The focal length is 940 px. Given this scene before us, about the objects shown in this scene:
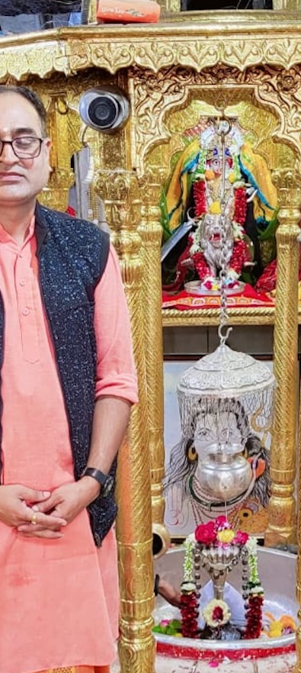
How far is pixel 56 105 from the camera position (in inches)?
113

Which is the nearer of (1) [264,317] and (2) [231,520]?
(2) [231,520]

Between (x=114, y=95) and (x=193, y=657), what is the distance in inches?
77.7

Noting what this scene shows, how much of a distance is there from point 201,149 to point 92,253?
344 cm

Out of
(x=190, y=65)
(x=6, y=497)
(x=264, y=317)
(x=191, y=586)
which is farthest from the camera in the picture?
(x=264, y=317)

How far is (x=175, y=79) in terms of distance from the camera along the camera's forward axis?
268 cm

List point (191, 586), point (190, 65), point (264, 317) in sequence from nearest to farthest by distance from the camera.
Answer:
point (190, 65)
point (191, 586)
point (264, 317)

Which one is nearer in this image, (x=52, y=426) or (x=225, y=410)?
(x=52, y=426)

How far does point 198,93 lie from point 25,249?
0.84 m

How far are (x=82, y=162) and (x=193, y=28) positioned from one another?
334 cm

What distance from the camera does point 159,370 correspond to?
4139 millimetres

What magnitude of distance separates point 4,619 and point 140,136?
1.39 meters

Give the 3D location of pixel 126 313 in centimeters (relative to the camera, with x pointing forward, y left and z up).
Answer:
(236, 6, 6)

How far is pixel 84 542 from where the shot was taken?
2263 mm

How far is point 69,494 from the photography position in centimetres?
218

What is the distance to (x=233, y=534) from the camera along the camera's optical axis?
3379mm

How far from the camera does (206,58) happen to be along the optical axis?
8.42ft

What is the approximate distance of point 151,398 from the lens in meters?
4.06

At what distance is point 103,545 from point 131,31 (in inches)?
53.5

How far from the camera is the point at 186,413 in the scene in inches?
161

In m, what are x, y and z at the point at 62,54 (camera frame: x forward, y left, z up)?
(2.64, 0.24, 0.77)

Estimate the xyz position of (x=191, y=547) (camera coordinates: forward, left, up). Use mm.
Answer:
(3579, -159, -816)

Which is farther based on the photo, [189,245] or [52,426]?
[189,245]
